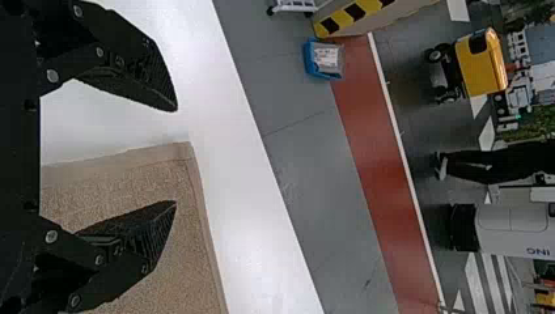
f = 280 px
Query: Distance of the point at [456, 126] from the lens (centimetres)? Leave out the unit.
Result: 439.1
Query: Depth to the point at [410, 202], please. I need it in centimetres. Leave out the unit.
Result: 273.5
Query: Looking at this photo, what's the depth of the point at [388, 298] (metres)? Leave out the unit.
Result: 2.180
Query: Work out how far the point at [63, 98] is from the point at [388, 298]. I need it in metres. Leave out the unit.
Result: 2.491
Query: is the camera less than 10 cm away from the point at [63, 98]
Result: No
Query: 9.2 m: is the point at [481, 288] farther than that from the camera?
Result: No
